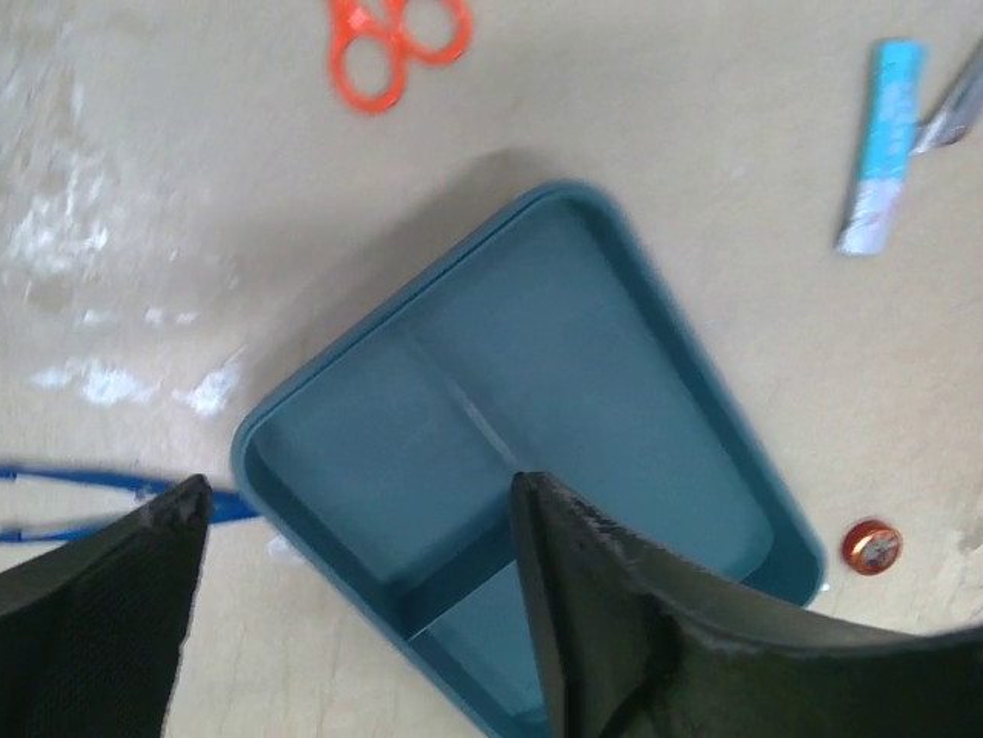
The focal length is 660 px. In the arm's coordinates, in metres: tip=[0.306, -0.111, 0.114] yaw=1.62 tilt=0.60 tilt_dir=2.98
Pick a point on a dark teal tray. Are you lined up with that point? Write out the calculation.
Dark teal tray: pixel (526, 365)
Going straight down, the gripper lands at: (345, 378)
Error right in the picture ≈ 0.068 m
Error up in the picture ≈ 0.003 m
Picture right, in the arm's axes = (cos(yaw), sin(yaw)) = (cos(1.62), sin(1.62)) = (-0.049, 0.999)
Picture up, in the arm's axes = (-sin(yaw), cos(yaw)) = (-0.999, -0.049)
Move = error right × picture right + error up × picture up = 0.068 × (-0.049, 0.999) + 0.003 × (-0.999, -0.049) = (-0.006, 0.068) m
Target = tip + move = (0.306, -0.111) + (-0.006, 0.068) = (0.300, -0.043) m
Distance to move = √((-0.006)² + 0.068²) = 0.068 m
Lined up (within 0.02 m)? 0.068 ≥ 0.02, so no
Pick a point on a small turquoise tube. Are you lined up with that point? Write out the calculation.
Small turquoise tube: pixel (902, 54)
Going straight down, the gripper lands at: (345, 378)
Error right in the picture ≈ 0.202 m
Error up in the picture ≈ 0.117 m
Picture right, in the arm's axes = (cos(yaw), sin(yaw)) = (cos(1.62), sin(1.62)) = (-0.049, 0.999)
Picture up, in the arm's axes = (-sin(yaw), cos(yaw)) = (-0.999, -0.049)
Move = error right × picture right + error up × picture up = 0.202 × (-0.049, 0.999) + 0.117 × (-0.999, -0.049) = (-0.127, 0.196) m
Target = tip + move = (0.306, -0.111) + (-0.127, 0.196) = (0.179, 0.085) m
Distance to move = √((-0.127)² + 0.196²) = 0.234 m
Lined up (within 0.02 m)? 0.234 ≥ 0.02, so no
